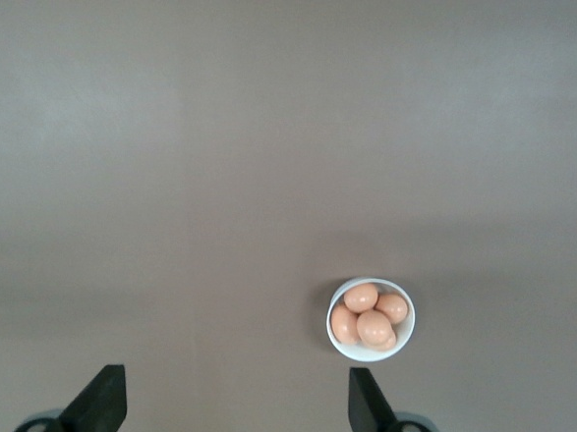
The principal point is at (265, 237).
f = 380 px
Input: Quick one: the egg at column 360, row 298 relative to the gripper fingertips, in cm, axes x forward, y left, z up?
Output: [33.4, -13.4, -2.1]
